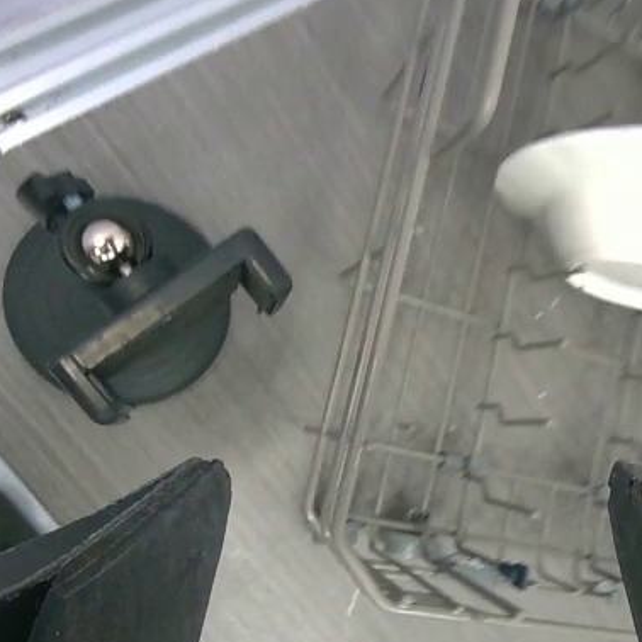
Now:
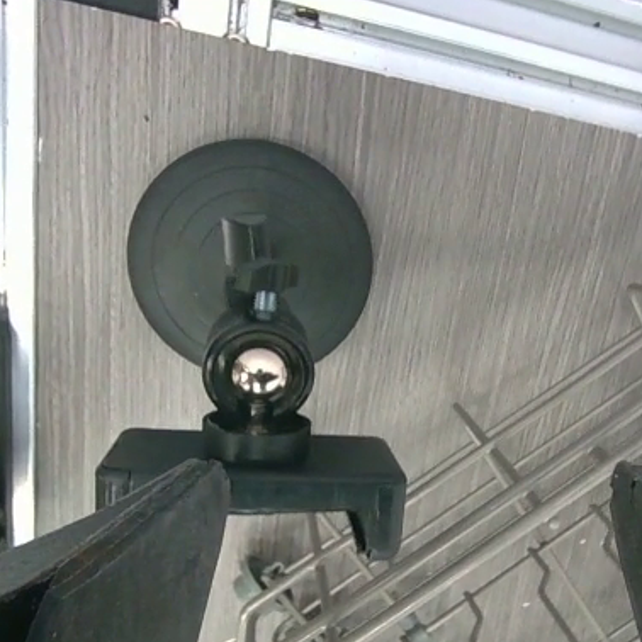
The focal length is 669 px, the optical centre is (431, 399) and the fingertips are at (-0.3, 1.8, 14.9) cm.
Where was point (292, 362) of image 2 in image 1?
[121, 221]
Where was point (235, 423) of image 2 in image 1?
[112, 281]
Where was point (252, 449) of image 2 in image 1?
[136, 285]
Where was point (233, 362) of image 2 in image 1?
[83, 250]
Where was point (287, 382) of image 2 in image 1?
[129, 236]
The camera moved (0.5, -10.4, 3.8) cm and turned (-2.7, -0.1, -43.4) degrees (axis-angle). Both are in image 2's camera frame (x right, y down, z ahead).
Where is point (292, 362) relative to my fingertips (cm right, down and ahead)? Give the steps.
In image 1: (121, 221)
Lens distortion: small
Without the rotation = (121, 221) rotated by (2.7, 0.1, 43.4) degrees = (339, 21)
Shift in y = 21 - 362 = -341 px
Pixels from centre = 21 - 399 = -378 px
Depth = (focal length * move down - pixels from centre * move ahead) / shift = (669 * (-10.4) - (-378) * 3.8) / (-341) = (-6957.6 - (-1436.4)) / (-341) = -5521.2 / (-341) = 16.2 cm
Right of the camera = (x - centre x) * depth / focal length = (292 - 431) * 16.2 / 669 = -3.4 cm
Down from the camera = (y - centre y) * depth / focal length = (362 - 399) * 16.2 / 669 = -0.9 cm
Offset = (right, down, depth) - fingertips = (-3.4, -0.9, 16.2) - (-0.3, 1.8, 14.9) = (-3.1, -2.7, 1.3) cm
If I closed now, would that point be between the fingertips? no
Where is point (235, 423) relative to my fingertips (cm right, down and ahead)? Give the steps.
In image 1: (112, 281)
Lens distortion: small
Without the rotation = (112, 281) rotated by (2.7, 0.1, 43.4) degrees = (290, 61)
Shift in y = 61 - 423 = -362 px
Pixels from centre = 61 - 399 = -338 px
Depth = (focal length * move down - pixels from centre * move ahead) / shift = (669 * (-10.4) - (-338) * 3.8) / (-362) = (-6957.6 - (-1284.4)) / (-362) = -5673.2 / (-362) = 15.7 cm
Right of the camera = (x - centre x) * depth / focal length = (235 - 431) * 15.7 / 669 = -4.6 cm
Down from the camera = (y - centre y) * depth / focal length = (423 - 399) * 15.7 / 669 = 0.6 cm
Offset = (right, down, depth) - fingertips = (-4.6, 0.6, 15.7) - (-0.3, 1.8, 14.9) = (-4.3, -1.2, 0.8) cm
If I closed now, would that point be between the fingertips? maybe
